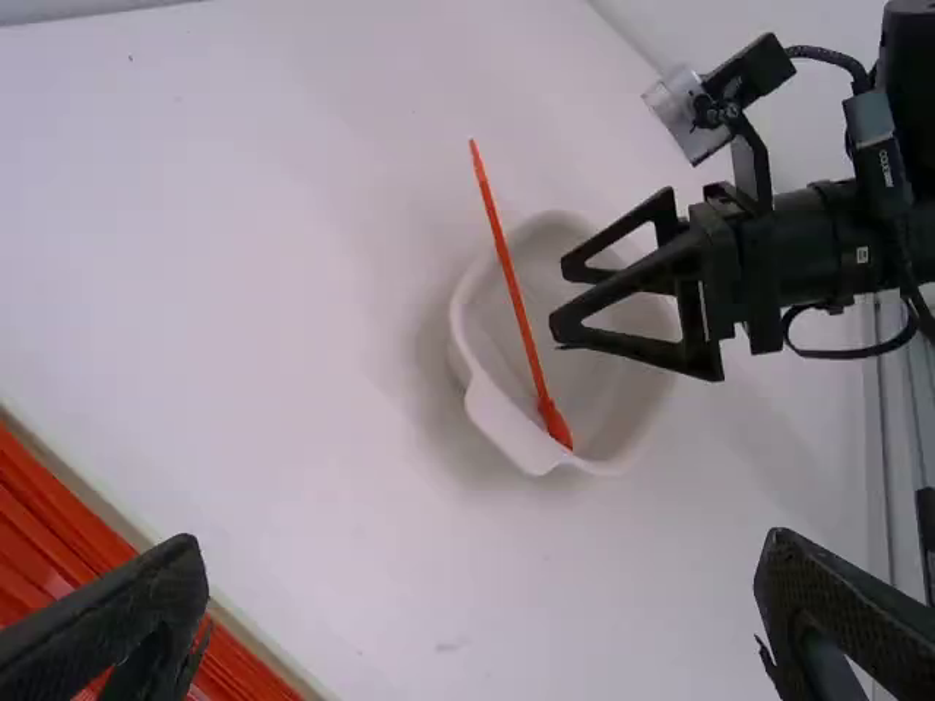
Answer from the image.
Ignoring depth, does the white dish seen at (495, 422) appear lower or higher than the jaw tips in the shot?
higher
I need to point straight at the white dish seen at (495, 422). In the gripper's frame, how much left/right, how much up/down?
0.8 centimeters right, 8.6 centimeters down
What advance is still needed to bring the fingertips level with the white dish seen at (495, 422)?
17.7 centimeters
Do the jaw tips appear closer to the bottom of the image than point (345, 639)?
no
